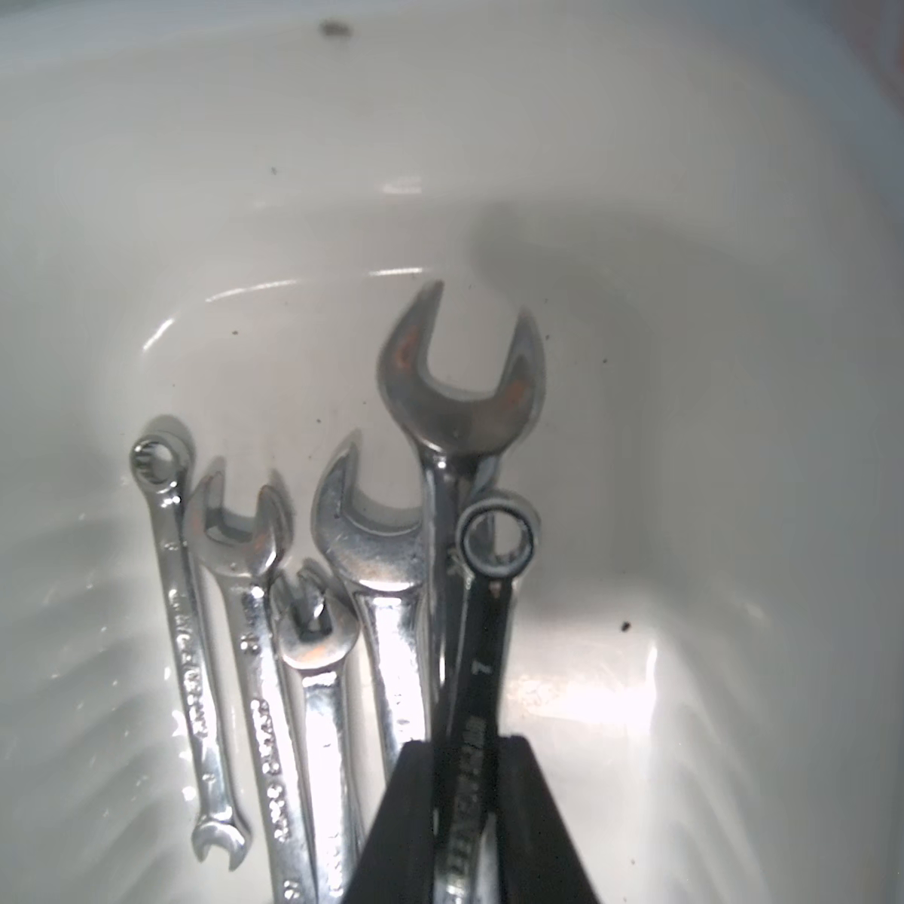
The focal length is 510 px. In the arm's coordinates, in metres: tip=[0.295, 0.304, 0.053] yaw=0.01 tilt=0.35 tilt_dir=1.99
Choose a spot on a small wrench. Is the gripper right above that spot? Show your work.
Small wrench: at (468, 751)
Going straight down, the gripper lands at: (454, 755)
Error right in the image ≈ 0.003 m
Error up in the image ≈ 0.004 m
Image right, in the arm's axes = (cos(yaw), sin(yaw)) = (cos(0.01), sin(0.01)) = (1.000, 0.010)
Image up, in the arm's axes = (-sin(yaw), cos(yaw)) = (-0.010, 1.000)
Move = error right × image right + error up × image up = 0.003 × (1.000, 0.010) + 0.004 × (-0.010, 1.000) = (0.003, 0.004) m
Target = tip + move = (0.295, 0.304) + (0.003, 0.004) = (0.298, 0.308) m
Length of the move = √(0.003² + 0.004²) = 0.005 m
Lined up (within 0.02 m)? 0.005 < 0.02, so yes
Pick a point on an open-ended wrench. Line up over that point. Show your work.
Open-ended wrench: at (318, 629)
Going straight down, the gripper lands at: (454, 755)
Error right in the image ≈ -0.041 m
Error up in the image ≈ 0.004 m
Image right, in the arm's axes = (cos(yaw), sin(yaw)) = (cos(0.01), sin(0.01)) = (1.000, 0.010)
Image up, in the arm's axes = (-sin(yaw), cos(yaw)) = (-0.010, 1.000)
Move = error right × image right + error up × image up = -0.041 × (1.000, 0.010) + 0.004 × (-0.010, 1.000) = (-0.041, 0.004) m
Target = tip + move = (0.295, 0.304) + (-0.041, 0.004) = (0.254, 0.308) m
Length of the move = √((-0.041)² + 0.004²) = 0.041 m
Lined up before moving (within 0.02 m)? 0.041 ≥ 0.02, so no
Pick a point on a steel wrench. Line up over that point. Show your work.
Steel wrench: at (458, 462)
Going straight down, the gripper lands at: (454, 755)
Error right in the image ≈ -0.004 m
Error up in the image ≈ 0.048 m
Image right, in the arm's axes = (cos(yaw), sin(yaw)) = (cos(0.01), sin(0.01)) = (1.000, 0.010)
Image up, in the arm's axes = (-sin(yaw), cos(yaw)) = (-0.010, 1.000)
Move = error right × image right + error up × image up = -0.004 × (1.000, 0.010) + 0.048 × (-0.010, 1.000) = (-0.004, 0.048) m
Target = tip + move = (0.295, 0.304) + (-0.004, 0.048) = (0.291, 0.352) m
Length of the move = √((-0.004)² + 0.048²) = 0.048 m
Lined up before moving (within 0.02 m)? 0.048 ≥ 0.02, so no
